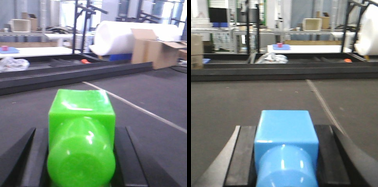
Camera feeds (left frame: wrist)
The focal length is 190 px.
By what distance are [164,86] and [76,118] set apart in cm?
122.8

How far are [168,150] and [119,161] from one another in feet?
2.17

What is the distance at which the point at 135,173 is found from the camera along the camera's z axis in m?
0.09

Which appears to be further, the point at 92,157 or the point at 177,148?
the point at 177,148

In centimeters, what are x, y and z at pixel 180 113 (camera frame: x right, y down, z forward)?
(40.9, 9.5, 96.0)

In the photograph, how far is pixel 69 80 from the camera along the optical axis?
3.941ft

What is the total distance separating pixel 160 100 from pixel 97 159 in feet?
3.34

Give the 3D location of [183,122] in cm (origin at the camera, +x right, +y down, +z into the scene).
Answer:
(38.6, 12.3, 88.6)

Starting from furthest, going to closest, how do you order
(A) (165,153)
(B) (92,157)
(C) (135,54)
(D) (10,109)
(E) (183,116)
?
(C) (135,54) → (E) (183,116) → (D) (10,109) → (A) (165,153) → (B) (92,157)

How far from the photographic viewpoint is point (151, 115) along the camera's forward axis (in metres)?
0.90

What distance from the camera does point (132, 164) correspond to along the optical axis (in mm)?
92

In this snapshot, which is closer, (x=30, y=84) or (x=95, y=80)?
(x=30, y=84)

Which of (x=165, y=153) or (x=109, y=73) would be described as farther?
(x=109, y=73)

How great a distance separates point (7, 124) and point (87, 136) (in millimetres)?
704

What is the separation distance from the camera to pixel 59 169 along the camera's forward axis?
89 mm

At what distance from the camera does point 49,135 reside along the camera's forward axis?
10.5 centimetres

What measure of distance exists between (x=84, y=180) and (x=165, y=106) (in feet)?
3.25

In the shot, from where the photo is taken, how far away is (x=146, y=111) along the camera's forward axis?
36.70 inches

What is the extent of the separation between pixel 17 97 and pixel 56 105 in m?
0.91

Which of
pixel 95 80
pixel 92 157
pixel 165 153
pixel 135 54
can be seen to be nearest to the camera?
pixel 92 157

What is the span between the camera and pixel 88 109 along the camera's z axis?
10.6 centimetres

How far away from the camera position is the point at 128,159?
0.10 metres

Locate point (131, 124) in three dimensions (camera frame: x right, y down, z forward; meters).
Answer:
(0.152, 0.128, 0.812)
